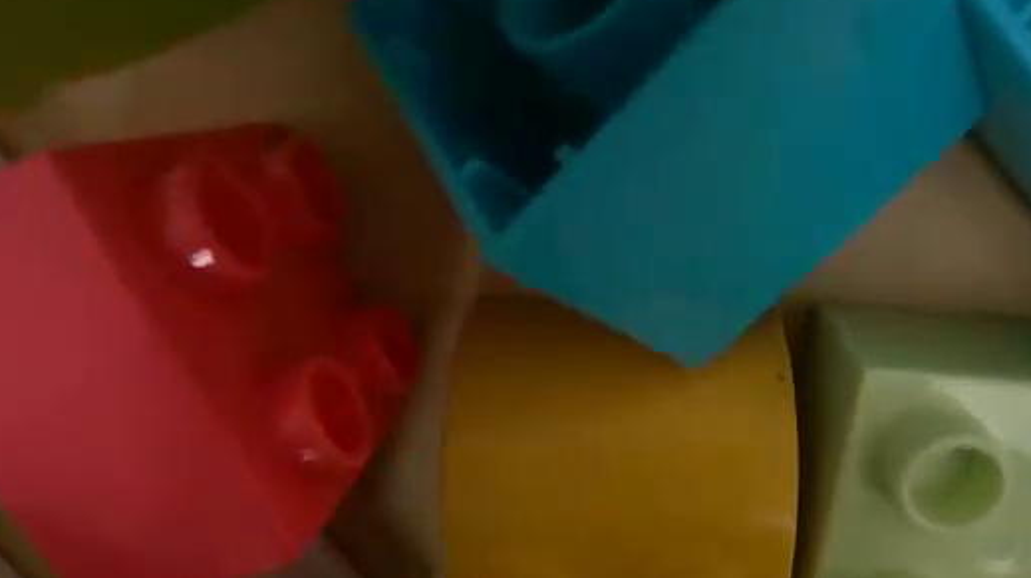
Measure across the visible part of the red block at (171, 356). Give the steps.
Real size ~ 3.1 cm
Edge pixels: (96, 146), (250, 576)
Apparent size = sqrt((250 - 96)**2 + (576 - 146)**2) = 457 px
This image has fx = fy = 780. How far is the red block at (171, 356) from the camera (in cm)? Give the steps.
Distance = focal length * real size / apparent size = 780 * 3.1 / 457 = 5.3 cm
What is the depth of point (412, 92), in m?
0.06
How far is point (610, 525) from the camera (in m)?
0.06
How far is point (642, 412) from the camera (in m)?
0.06
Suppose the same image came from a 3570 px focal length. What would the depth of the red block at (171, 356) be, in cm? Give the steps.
Distance = focal length * real size / apparent size = 3570 * 3.1 / 457 = 24.2 cm
